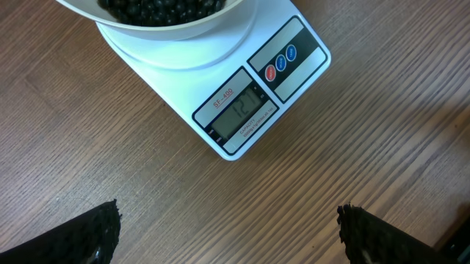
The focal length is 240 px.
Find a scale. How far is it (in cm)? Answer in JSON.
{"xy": [230, 75], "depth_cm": 22.1}
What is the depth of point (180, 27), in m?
0.135
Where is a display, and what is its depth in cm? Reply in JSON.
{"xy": [244, 106], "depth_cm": 22.7}
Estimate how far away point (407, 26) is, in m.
0.270
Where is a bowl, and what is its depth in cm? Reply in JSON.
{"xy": [167, 31], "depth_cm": 13.6}
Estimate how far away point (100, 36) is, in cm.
22.6
